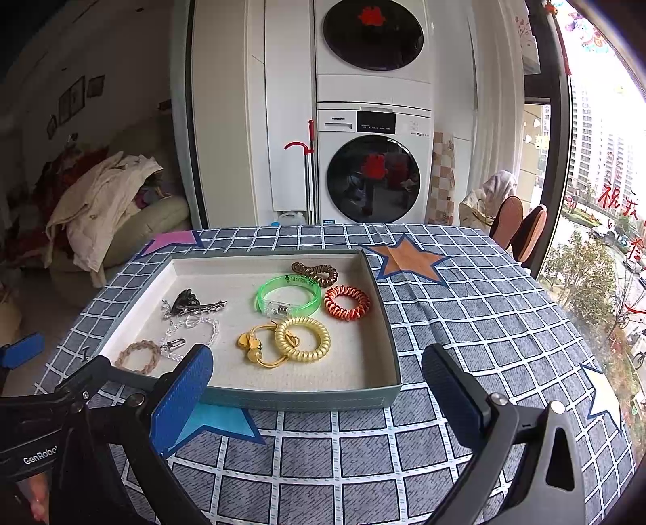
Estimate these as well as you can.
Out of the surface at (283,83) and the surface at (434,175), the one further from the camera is the surface at (434,175).
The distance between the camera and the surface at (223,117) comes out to 84.5 centimeters.
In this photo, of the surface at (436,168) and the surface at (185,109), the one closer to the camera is the surface at (185,109).
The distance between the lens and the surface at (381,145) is 111.1 centimeters.
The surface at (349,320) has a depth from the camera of 26.9 centimeters.
